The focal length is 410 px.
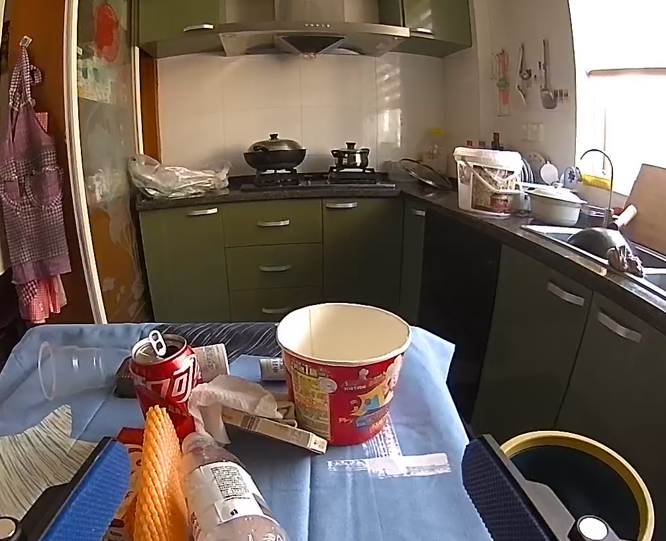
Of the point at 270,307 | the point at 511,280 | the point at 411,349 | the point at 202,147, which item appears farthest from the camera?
the point at 202,147

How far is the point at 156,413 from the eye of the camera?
30.6cm

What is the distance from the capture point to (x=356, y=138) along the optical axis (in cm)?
235.9

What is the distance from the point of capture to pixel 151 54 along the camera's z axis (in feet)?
6.255

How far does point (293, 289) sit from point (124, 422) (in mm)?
1609

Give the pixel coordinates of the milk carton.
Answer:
[127,493]

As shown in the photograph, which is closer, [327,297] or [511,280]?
[511,280]

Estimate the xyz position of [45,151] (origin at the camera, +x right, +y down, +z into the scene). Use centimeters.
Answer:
(-94.5, -44.6, 109.0)

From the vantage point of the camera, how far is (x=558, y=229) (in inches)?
44.62

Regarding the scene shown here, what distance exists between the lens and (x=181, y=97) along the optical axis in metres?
2.127

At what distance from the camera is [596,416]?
2.304 feet

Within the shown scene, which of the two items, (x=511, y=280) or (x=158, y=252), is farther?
(x=158, y=252)

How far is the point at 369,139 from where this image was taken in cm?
237.0

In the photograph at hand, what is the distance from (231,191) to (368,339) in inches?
64.59

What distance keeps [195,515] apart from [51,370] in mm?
422

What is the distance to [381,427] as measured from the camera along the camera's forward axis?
400 millimetres

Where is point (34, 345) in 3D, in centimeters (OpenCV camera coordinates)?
(-50.0, 10.9, 54.3)

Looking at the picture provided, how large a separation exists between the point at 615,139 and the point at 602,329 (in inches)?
40.83

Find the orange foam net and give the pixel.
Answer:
(161, 493)
